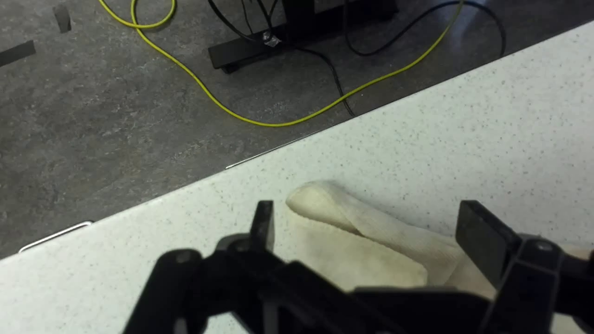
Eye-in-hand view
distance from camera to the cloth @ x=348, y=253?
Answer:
0.242 m
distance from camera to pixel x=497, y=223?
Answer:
0.131 m
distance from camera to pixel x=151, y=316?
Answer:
0.084 m
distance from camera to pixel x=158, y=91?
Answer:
1.141 m
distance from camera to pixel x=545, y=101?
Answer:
0.259 m
